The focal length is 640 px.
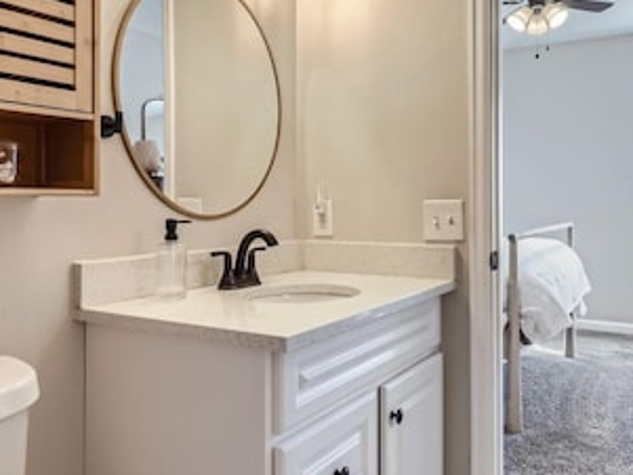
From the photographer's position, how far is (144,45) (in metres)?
1.65

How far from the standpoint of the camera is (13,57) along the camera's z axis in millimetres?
1166

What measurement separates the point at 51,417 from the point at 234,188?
0.84 meters

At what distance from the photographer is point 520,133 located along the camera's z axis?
18.3ft

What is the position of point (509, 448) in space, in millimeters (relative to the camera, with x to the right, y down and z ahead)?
(843, 917, 2907)

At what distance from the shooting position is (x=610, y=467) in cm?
270

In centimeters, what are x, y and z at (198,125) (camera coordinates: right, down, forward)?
(-35, -34, 186)

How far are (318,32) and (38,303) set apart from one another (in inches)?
52.9

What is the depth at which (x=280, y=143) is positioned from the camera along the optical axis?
7.22 ft

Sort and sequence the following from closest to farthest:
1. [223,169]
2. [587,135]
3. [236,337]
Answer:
[236,337] < [223,169] < [587,135]

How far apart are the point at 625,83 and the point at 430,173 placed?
383 centimetres

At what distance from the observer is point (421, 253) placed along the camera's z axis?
2.05 m

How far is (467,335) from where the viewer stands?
6.58 ft

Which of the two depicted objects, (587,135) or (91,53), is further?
(587,135)

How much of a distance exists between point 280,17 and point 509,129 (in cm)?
387

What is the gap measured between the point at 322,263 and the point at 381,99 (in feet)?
1.98

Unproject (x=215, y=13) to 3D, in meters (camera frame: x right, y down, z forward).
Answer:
(-0.31, -0.69, 1.90)

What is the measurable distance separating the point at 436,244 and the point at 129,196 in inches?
37.7

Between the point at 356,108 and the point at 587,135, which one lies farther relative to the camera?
the point at 587,135

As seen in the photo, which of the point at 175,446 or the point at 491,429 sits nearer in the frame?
the point at 175,446

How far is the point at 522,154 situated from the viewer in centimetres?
558

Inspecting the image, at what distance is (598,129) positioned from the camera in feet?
17.1

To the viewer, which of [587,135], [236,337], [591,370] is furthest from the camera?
[587,135]
